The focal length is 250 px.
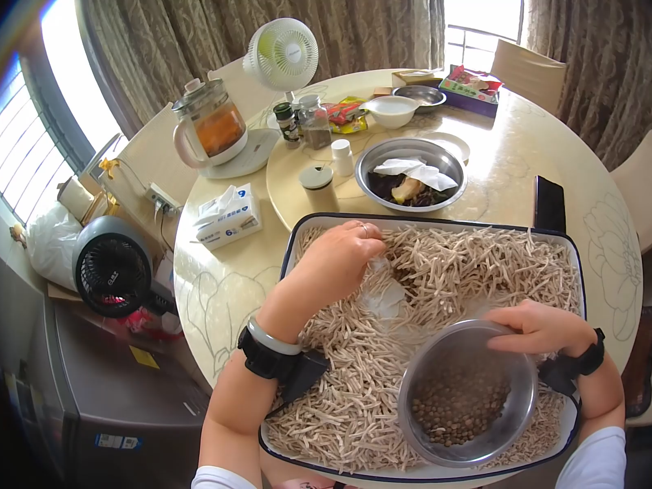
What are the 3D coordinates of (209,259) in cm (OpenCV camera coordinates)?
(-24.0, 3.0, 47.4)

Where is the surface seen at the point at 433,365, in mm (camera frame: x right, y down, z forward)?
(124, 146, 253)

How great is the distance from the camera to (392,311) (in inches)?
12.23

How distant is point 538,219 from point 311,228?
391 millimetres

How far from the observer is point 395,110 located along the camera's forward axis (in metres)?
0.47

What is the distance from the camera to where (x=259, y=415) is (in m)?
0.24

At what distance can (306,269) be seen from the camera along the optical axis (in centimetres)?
26.2

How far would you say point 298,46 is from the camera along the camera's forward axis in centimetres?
48.9

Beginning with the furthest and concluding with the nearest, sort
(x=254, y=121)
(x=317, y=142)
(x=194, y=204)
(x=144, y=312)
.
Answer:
(x=144, y=312) → (x=254, y=121) → (x=194, y=204) → (x=317, y=142)

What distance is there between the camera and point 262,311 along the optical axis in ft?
0.85

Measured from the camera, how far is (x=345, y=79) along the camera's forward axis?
0.81 meters

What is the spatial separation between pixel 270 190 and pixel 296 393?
368mm

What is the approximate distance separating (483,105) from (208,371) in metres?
0.85

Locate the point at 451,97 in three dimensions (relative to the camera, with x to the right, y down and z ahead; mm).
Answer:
(320, -390, 515)

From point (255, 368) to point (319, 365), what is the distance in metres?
0.07

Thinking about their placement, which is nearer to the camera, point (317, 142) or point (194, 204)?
point (317, 142)

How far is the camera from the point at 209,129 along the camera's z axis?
0.53 metres

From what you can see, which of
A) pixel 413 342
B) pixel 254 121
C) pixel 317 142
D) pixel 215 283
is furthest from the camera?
pixel 254 121

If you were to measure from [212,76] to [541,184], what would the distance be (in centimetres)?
130.1

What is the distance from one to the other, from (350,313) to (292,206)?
8.90 inches

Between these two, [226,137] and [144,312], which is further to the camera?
[144,312]

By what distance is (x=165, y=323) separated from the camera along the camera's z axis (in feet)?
3.29
